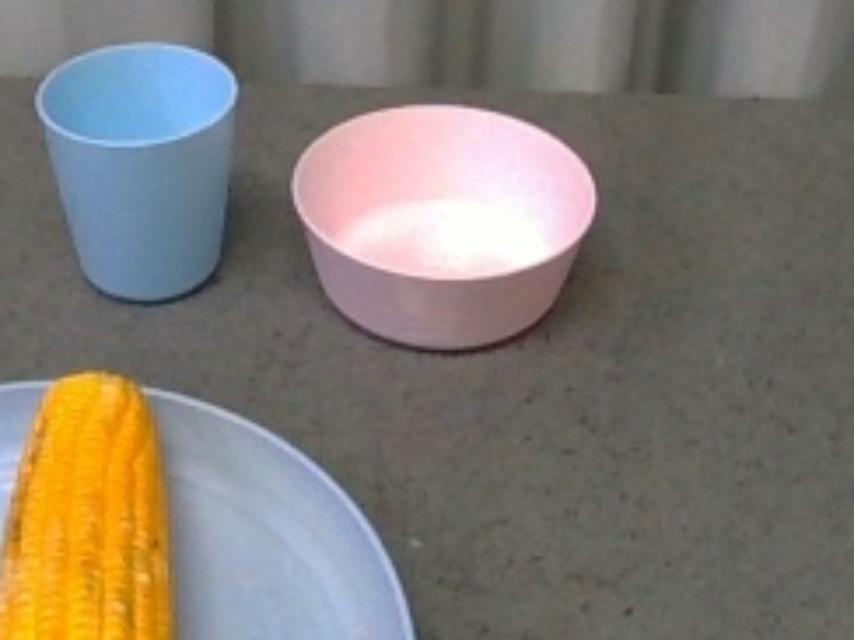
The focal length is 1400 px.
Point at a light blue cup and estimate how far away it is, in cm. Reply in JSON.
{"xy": [138, 183], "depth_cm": 52.2}
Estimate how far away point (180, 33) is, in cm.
71.2
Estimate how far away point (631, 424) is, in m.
0.50
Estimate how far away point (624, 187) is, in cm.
63.5
